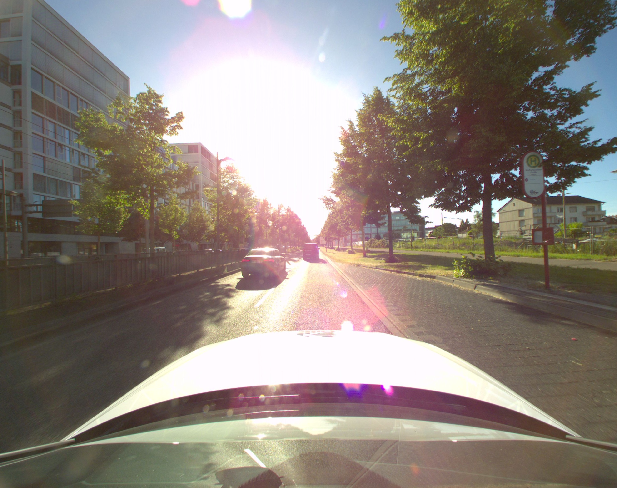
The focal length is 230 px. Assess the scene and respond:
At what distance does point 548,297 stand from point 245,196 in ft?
53.0

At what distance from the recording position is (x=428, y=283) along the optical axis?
7.88m

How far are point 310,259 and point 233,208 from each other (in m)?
11.3

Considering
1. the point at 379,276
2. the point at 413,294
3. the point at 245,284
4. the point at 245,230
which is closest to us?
the point at 413,294

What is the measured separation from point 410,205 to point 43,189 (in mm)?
50596

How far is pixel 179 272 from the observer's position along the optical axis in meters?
8.94

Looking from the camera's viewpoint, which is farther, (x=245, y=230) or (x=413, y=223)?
(x=245, y=230)

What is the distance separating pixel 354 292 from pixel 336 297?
0.85 m

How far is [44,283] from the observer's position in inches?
176

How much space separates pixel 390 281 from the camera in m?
9.01

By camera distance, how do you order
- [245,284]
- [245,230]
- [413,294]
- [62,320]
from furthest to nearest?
[245,230] → [245,284] → [413,294] → [62,320]

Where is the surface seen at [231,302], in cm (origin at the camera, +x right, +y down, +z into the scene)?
(-224, 163, 638)

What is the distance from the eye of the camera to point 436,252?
95.4ft

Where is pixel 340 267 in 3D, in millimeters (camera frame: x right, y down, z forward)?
(1810, 1658, 15332)

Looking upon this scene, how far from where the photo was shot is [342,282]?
380 inches

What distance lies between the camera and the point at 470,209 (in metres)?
9.83

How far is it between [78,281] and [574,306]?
33.1 ft

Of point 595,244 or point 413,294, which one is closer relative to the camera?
point 413,294

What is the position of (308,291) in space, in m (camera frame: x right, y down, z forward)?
(-0.16, 1.63, 7.88)

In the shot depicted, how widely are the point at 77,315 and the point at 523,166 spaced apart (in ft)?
35.7

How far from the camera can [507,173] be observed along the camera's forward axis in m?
7.35

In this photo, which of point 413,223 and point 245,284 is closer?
point 245,284

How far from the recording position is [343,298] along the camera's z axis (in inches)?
263
